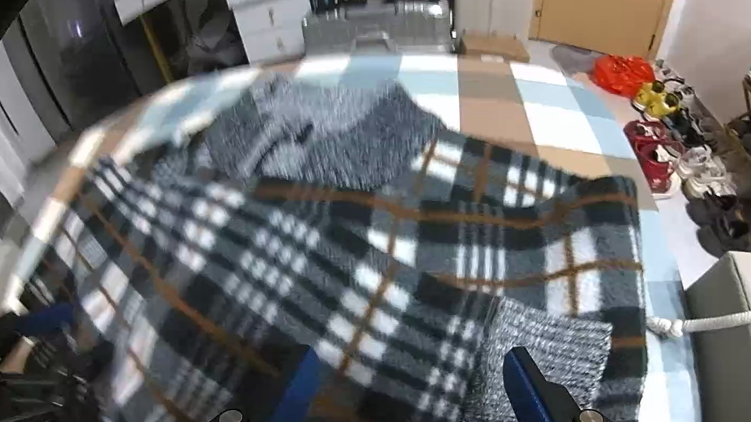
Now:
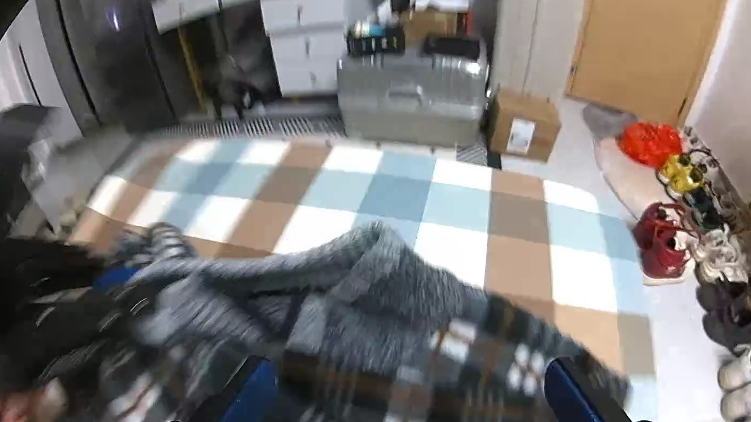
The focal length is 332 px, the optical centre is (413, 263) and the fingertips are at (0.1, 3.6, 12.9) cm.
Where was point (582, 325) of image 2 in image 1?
[568, 159]
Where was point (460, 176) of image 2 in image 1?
[427, 64]
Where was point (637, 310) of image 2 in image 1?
[621, 155]
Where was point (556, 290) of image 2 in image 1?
[535, 134]
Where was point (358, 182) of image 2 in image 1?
[328, 79]
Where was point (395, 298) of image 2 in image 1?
[373, 124]
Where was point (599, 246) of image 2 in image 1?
[575, 106]
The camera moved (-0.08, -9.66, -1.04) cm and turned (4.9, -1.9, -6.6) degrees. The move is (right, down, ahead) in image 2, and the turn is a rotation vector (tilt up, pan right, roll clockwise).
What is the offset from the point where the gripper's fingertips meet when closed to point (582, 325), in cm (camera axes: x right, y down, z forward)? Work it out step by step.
Same point in image 1: (568, 159)
Lens distortion: too large to triangulate
Depth ~ 24.8 cm
Right of the camera ~ 14.1 cm
Down from the camera ~ 5.2 cm
From the fingertips = (right, down, depth) - fingertips = (14.1, 5.2, 24.8) - (0.1, 3.6, 12.9) = (14.0, 1.6, 11.9) cm
Would the fingertips close on that exact spot? no
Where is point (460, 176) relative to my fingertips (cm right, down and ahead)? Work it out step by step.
Same point in image 1: (427, 64)
Lens distortion: too large to triangulate
Depth ~ 35.3 cm
Right of the camera ~ 5.1 cm
Down from the camera ~ -9.5 cm
From the fingertips = (right, down, depth) - fingertips = (5.1, -9.5, 35.3) - (0.1, 3.6, 12.9) = (5.0, -13.1, 22.4) cm
Would the fingertips close on that exact spot? no
